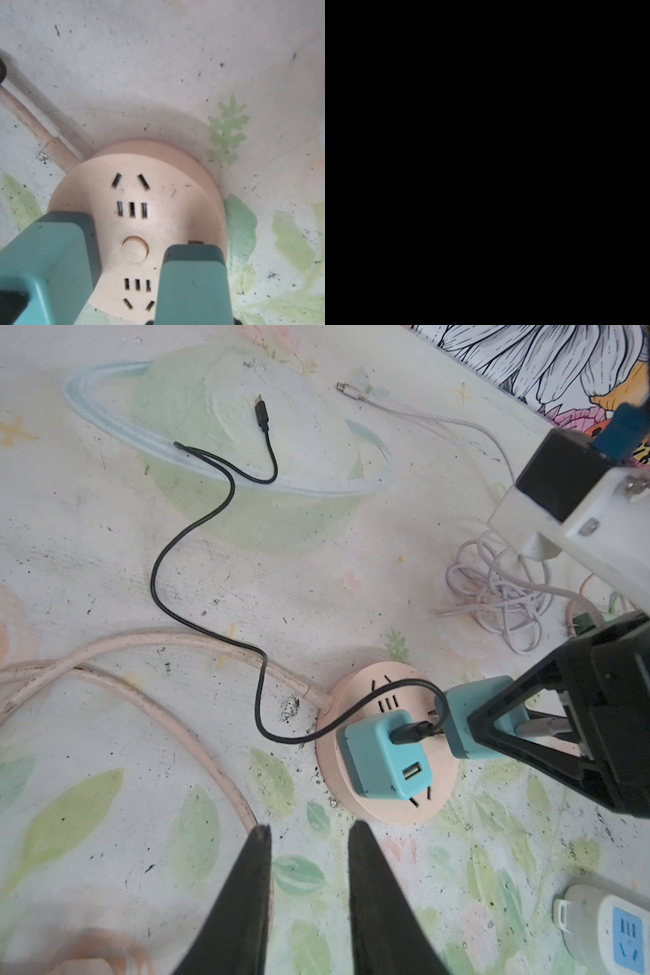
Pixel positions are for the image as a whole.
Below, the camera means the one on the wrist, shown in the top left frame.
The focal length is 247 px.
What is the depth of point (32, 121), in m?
0.140
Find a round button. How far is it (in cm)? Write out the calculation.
Position in the image: (135, 249)
Edges: (121, 245), (147, 254)
Apparent size = √((147 - 121)² + (254 - 245)²) = 28 px
Physical size ≈ 1.4 cm
Depth = focal length × physical size / apparent size = 247 × 1.4 / 28 = 12.3 cm
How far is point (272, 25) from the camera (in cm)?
11.7
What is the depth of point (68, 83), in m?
0.133
